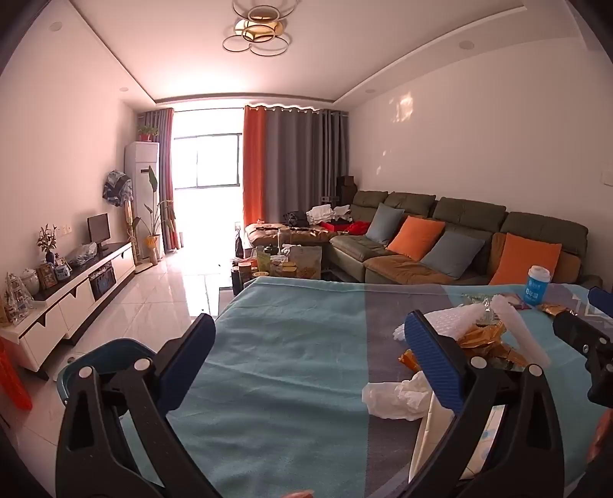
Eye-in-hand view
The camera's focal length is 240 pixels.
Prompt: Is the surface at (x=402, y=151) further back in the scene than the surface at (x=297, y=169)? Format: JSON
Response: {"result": false}

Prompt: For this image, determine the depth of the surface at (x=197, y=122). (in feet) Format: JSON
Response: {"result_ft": 10.3}

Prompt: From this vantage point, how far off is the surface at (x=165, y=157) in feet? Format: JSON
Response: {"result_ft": 9.5}

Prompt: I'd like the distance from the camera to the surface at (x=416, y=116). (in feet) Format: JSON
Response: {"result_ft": 7.4}

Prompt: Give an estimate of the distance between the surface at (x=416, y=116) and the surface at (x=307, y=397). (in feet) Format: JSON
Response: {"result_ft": 9.7}

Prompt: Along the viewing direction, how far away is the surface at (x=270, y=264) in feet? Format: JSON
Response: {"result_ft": 4.1}

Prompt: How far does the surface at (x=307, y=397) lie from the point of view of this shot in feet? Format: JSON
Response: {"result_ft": 0.6}

